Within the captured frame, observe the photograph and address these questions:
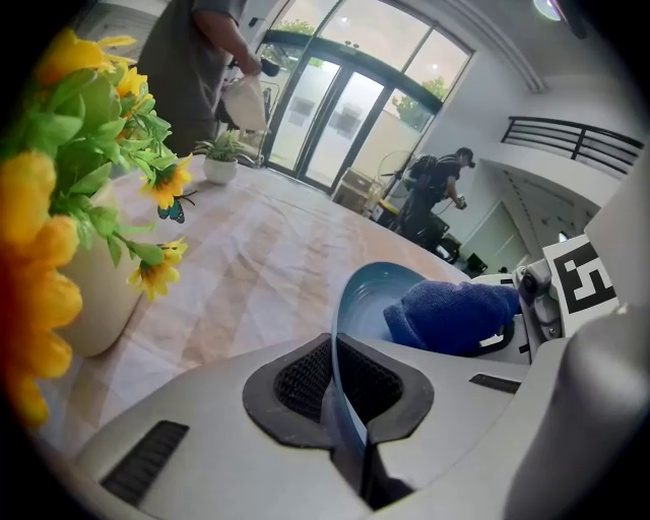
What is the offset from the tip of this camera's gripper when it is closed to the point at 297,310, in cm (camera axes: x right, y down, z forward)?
(-3.8, -0.7, 2.5)

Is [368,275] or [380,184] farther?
[380,184]

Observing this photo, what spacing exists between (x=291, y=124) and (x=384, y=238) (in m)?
3.155

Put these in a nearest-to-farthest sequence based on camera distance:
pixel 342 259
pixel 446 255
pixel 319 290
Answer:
1. pixel 319 290
2. pixel 342 259
3. pixel 446 255

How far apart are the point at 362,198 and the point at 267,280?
2.386 m

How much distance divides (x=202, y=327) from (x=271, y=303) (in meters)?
0.058

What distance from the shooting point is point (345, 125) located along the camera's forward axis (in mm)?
2231

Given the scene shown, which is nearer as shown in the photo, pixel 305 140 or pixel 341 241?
pixel 341 241

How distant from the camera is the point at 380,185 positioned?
2.563 meters

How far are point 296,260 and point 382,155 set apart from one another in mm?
3189

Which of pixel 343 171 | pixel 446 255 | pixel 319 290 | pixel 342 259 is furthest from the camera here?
pixel 343 171

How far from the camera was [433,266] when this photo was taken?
41.6 centimetres

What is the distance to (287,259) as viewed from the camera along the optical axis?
17.5 centimetres

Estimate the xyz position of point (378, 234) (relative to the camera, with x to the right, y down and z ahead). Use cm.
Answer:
(12.1, -6.3, 38.0)

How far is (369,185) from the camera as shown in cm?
246.2

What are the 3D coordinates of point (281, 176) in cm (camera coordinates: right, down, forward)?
(-95.8, -162.4, 274.3)

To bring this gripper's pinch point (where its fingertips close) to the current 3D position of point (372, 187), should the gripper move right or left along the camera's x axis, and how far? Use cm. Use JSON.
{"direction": "right", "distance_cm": 71.2}

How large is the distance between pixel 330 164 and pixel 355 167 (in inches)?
19.19

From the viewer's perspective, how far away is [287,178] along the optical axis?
2.793 m

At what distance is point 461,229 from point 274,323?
14.038 feet

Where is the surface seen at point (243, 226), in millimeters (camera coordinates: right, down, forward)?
(-111, -40, 178)

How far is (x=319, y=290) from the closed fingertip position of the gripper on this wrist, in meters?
0.060

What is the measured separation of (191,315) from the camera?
86 mm

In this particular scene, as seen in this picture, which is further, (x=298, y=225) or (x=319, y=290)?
(x=298, y=225)

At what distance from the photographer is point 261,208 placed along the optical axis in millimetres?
226

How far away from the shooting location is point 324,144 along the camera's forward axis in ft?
8.089
